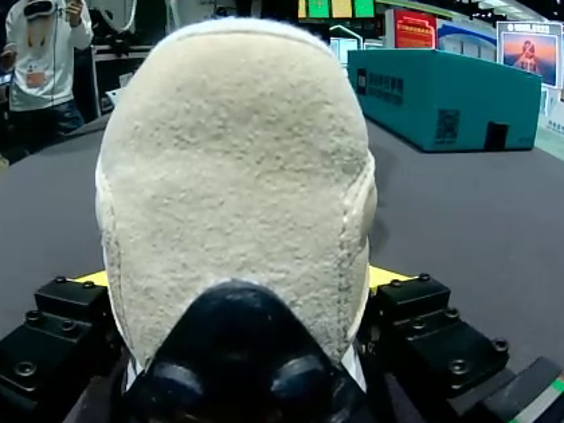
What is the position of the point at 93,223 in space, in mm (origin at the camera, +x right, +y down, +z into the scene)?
(-149, 15, 193)

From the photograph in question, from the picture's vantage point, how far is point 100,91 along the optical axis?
5.193 feet

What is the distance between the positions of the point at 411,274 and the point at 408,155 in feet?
0.762

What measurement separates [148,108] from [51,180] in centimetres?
31.1

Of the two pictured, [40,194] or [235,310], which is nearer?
[235,310]

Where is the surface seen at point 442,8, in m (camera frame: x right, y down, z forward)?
(4.228, -4.622, 4.852)

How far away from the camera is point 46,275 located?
133mm

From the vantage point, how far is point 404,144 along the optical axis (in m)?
0.384

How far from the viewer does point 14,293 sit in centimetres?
11.3

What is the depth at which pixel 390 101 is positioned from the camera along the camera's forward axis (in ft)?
1.425

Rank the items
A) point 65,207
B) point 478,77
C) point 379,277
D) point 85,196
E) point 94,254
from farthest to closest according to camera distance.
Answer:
point 478,77, point 85,196, point 65,207, point 94,254, point 379,277

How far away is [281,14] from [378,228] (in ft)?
0.529

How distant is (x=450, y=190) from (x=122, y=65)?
2348 mm

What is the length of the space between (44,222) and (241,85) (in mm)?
236

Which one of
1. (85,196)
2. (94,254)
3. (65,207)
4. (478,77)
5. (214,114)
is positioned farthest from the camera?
(478,77)

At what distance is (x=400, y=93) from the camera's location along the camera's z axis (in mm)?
392

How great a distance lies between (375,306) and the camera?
0.085m

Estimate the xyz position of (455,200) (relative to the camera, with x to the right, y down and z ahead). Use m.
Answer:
(0.167, -0.003, 0.236)

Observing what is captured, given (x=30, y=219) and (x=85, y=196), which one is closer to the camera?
(x=30, y=219)

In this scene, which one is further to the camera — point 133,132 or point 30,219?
point 30,219

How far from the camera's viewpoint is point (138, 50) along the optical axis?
6.357 feet

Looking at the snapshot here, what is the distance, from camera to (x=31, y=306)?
11.0 centimetres

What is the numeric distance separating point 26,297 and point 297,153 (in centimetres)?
17.7
